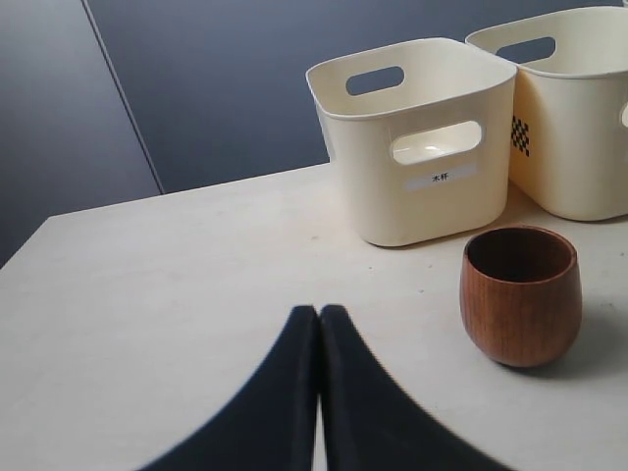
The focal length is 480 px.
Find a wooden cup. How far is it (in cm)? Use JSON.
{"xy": [519, 294], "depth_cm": 30.4}
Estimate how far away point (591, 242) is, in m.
0.460
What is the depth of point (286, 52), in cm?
102.4
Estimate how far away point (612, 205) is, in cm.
46.9
